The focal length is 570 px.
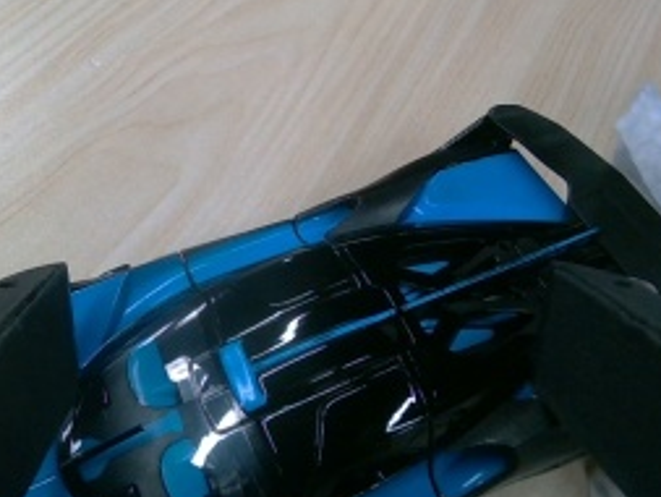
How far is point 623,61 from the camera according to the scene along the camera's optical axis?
0.663 ft

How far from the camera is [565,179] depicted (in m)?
0.128

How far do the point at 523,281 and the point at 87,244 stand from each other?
101 millimetres

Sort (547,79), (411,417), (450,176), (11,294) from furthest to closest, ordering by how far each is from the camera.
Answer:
1. (547,79)
2. (450,176)
3. (411,417)
4. (11,294)

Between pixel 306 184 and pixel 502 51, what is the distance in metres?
0.088

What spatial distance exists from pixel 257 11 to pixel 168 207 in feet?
0.276

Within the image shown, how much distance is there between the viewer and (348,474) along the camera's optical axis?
0.093 meters

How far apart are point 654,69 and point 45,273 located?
201mm

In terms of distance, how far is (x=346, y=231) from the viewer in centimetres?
11.7

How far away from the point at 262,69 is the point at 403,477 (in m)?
0.128

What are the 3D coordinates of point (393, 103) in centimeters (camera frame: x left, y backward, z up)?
(-1.8, -17.7, 4.4)

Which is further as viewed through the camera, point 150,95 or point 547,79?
point 547,79

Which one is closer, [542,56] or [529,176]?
[529,176]

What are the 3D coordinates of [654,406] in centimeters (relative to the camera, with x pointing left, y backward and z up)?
(-3.8, -7.2, -1.9)

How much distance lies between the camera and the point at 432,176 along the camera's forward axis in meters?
0.127

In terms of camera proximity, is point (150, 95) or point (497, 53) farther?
point (497, 53)

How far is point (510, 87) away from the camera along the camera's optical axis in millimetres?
188

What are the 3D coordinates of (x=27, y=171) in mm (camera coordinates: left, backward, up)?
(83, -145, 21)

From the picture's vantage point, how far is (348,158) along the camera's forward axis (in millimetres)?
164

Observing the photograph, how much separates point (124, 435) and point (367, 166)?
100mm

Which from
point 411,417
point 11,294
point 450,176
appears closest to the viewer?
point 11,294

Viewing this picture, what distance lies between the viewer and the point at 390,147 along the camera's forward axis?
16.8 cm

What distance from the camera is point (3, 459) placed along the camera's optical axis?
6.4 cm
